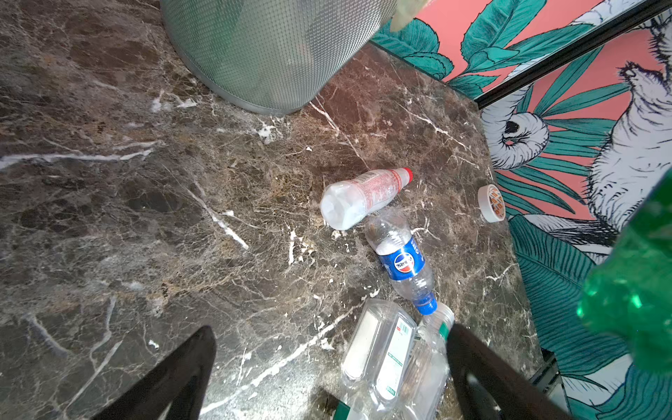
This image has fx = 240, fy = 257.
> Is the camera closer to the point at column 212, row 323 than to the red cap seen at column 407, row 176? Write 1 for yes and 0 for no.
1
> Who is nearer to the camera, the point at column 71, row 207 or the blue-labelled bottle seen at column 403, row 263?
The point at column 71, row 207 is nearer.
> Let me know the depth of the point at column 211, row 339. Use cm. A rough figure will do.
Looks like 9 cm.
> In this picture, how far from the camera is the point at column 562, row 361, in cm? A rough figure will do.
Maybe 63 cm.
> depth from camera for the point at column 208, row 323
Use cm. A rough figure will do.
Somewhere near 23 cm.
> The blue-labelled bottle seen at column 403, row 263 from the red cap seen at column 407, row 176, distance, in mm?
Looks like 152 mm.
